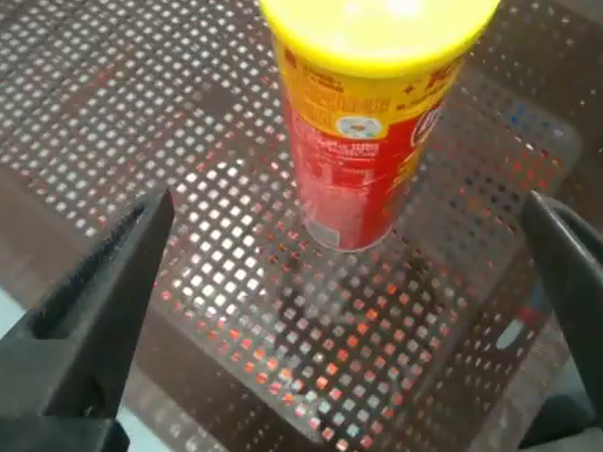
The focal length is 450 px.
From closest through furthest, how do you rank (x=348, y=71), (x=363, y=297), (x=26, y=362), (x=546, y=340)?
1. (x=26, y=362)
2. (x=348, y=71)
3. (x=546, y=340)
4. (x=363, y=297)

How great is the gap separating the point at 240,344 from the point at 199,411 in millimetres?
70

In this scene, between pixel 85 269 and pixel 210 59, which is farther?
pixel 210 59

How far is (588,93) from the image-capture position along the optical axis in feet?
1.025

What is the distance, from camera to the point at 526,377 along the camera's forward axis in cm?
21.6

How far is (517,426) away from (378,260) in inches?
5.20

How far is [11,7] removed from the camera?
0.378 metres

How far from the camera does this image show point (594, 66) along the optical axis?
30.1cm

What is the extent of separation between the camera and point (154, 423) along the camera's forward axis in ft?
0.721

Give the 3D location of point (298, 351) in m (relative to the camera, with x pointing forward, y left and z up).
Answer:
(0.294, 0.002, -0.082)

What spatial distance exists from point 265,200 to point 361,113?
0.583ft

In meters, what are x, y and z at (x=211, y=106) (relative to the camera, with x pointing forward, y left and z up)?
(0.347, 0.068, 0.092)

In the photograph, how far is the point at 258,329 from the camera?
0.985 feet

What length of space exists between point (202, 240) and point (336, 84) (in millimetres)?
201

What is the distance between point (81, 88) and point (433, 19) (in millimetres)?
315

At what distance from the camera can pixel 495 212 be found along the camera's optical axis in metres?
0.317

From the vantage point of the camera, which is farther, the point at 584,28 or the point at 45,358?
the point at 584,28

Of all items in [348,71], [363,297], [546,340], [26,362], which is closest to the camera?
[26,362]

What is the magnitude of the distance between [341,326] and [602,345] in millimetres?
213

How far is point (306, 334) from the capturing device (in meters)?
0.297

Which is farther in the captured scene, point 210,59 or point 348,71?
point 210,59

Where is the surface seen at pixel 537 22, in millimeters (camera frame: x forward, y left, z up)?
(306, -163, 140)

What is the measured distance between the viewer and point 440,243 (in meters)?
0.313
